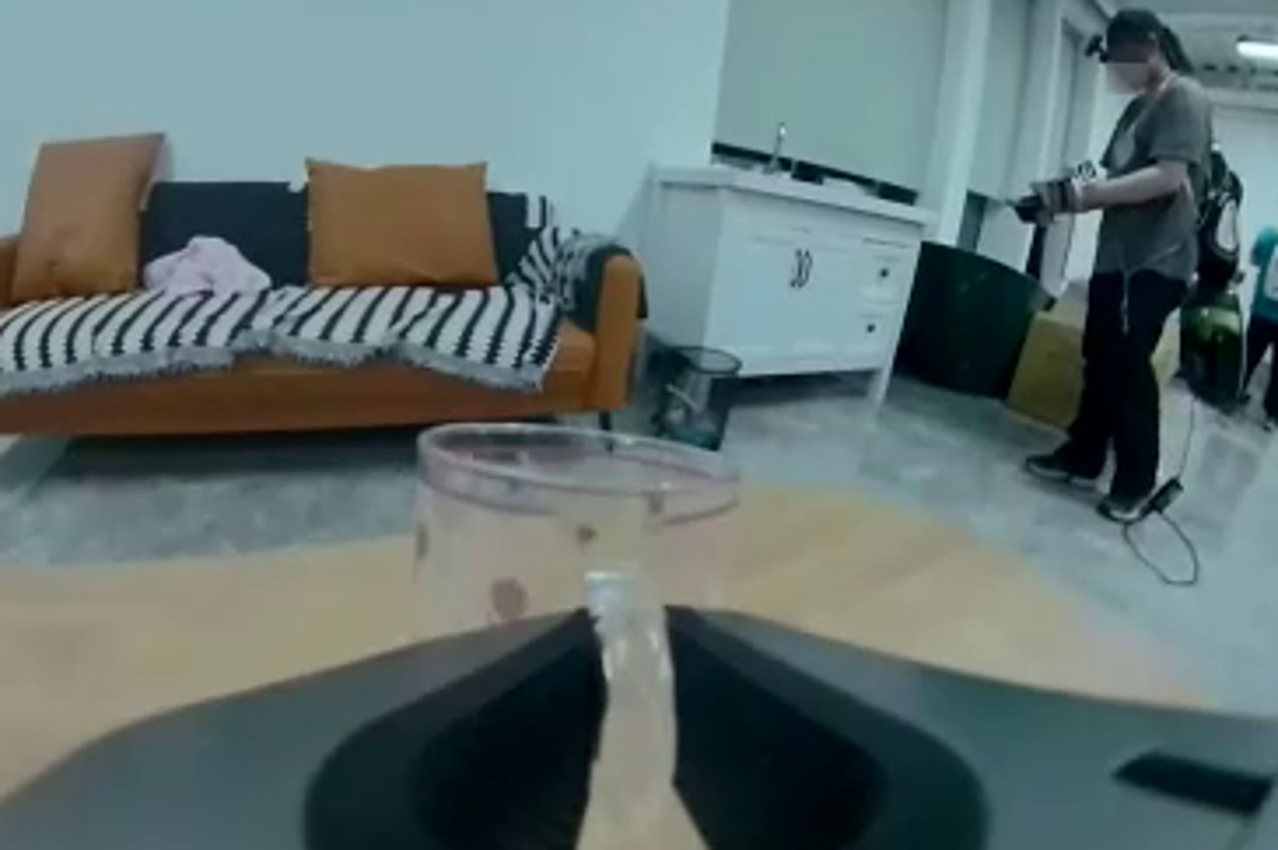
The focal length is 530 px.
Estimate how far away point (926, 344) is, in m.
2.407
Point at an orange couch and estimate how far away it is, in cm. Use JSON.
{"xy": [274, 400], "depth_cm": 94.6}
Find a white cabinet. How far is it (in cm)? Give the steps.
Location: (779, 267)
Opposite edges: (747, 379), (782, 176)
Apparent size = √((782 − 747)² + (379 − 176)²) = 206 px
Actual size ≈ 66.3 cm
Depth = focal length × actual size ÷ apparent size = 530 × 66.3 ÷ 206 = 170.6 cm
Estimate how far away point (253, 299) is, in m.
1.076
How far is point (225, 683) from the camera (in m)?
0.193
